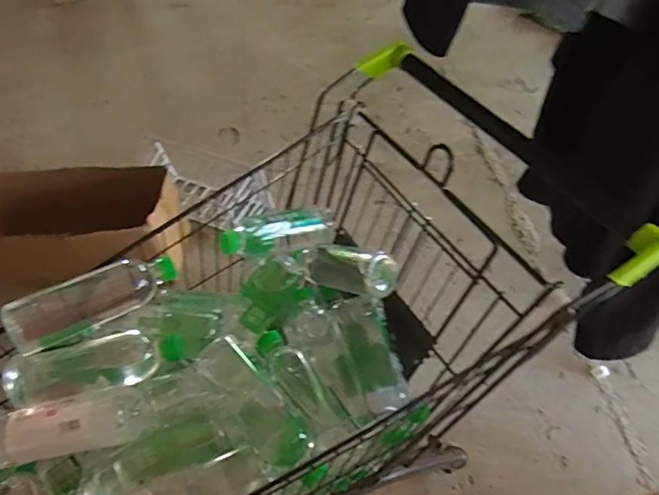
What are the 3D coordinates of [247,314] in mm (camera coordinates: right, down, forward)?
(-132, 108, 784)

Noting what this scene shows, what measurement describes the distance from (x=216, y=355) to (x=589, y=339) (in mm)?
887

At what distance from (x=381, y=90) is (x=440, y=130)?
321 mm

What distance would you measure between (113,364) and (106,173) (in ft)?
3.41

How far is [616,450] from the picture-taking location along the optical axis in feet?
4.07

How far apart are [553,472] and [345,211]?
0.92 metres

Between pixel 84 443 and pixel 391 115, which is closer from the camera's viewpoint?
pixel 84 443

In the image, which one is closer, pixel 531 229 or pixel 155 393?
pixel 155 393

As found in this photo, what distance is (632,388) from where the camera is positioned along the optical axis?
134.5 centimetres

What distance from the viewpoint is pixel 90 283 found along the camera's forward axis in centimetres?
59.8

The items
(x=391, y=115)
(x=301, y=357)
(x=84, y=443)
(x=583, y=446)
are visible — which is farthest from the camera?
(x=391, y=115)

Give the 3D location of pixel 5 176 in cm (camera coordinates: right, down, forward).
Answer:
(-95.4, -21.0, 142.8)

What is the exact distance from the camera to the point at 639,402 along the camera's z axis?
52.07 inches

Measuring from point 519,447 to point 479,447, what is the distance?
0.336 feet

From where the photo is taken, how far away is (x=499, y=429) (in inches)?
48.99

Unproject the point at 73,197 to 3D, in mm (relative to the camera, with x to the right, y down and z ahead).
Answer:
(-789, -155, 1494)

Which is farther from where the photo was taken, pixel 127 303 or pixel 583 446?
pixel 583 446

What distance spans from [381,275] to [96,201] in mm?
1187

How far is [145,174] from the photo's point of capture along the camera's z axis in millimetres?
1462

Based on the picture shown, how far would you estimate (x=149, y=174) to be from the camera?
1476 millimetres

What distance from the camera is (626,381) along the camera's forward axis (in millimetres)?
1351

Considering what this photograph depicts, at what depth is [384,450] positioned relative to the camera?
0.63 metres

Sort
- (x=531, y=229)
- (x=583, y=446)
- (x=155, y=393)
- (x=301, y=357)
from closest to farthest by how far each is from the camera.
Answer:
1. (x=155, y=393)
2. (x=301, y=357)
3. (x=583, y=446)
4. (x=531, y=229)
